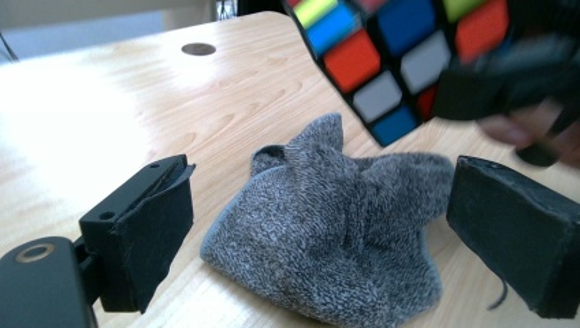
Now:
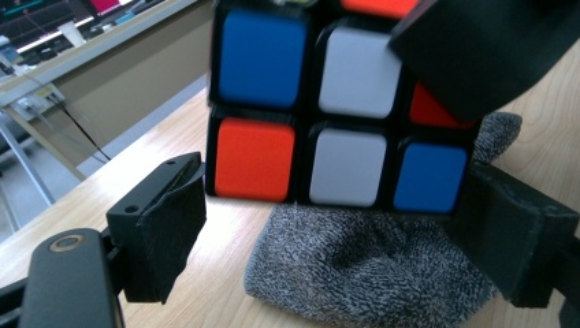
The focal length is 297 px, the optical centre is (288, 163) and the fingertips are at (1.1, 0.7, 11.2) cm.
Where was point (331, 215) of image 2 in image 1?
[321, 210]
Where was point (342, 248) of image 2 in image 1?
[321, 242]
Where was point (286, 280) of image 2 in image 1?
[250, 256]
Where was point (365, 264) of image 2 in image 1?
[332, 262]
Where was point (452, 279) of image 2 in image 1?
[391, 293]
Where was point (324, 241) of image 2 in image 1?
[309, 231]
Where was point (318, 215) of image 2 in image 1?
[307, 206]
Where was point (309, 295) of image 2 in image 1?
[275, 276]
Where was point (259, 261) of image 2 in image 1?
[223, 230]
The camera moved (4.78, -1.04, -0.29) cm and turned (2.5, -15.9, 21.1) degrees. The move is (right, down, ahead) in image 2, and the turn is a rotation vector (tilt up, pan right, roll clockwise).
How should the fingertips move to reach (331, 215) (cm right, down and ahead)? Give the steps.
Same point in image 1: (321, 210)
Lens distortion: small
With the camera's turn undone = (321, 210) rotated by (-2.5, 15.9, -21.1) degrees = (427, 195)
Disparity in x = 427 - 331 = 96 px
Pixels from centre = 427 - 288 = 139 px
Depth = (focal length × move right - pixels from centre × move ahead) / disparity = (297 × 4.78 - 139 × (-0.29)) / 96 = (1419.66 - (-40.31)) / 96 = 1459.97 / 96 = 15.2 cm
Right of the camera = (x - centre x) × depth / focal length = (331 - 288) × 15.2 / 297 = 2.2 cm
Down from the camera = (y - centre y) × depth / focal length = (215 - 163) × 15.2 / 297 = 2.7 cm
From the fingertips = (right, down, depth) - fingertips = (2.2, 2.7, 15.2) - (1.1, 0.7, 11.2) = (1.1, 2.0, 4.0) cm
Would the fingertips close on that exact spot? no
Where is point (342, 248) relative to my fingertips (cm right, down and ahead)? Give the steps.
Same point in image 1: (321, 242)
Lens distortion: small
With the camera's turn undone = (321, 242) rotated by (-2.5, 15.9, -21.1) degrees = (441, 228)
Disparity in x = 441 - 342 = 99 px
Pixels from centre = 441 - 288 = 153 px
Depth = (focal length × move right - pixels from centre × move ahead) / disparity = (297 × 4.78 - 153 × (-0.29)) / 99 = (1419.66 - (-44.37)) / 99 = 1464.03 / 99 = 14.8 cm
Right of the camera = (x - centre x) × depth / focal length = (342 - 288) × 14.8 / 297 = 2.7 cm
Down from the camera = (y - centre y) × depth / focal length = (248 - 163) × 14.8 / 297 = 4.2 cm
From the fingertips = (right, down, depth) - fingertips = (2.7, 4.2, 14.8) - (1.1, 0.7, 11.2) = (1.6, 3.5, 3.6) cm
Would the fingertips close on that exact spot? no
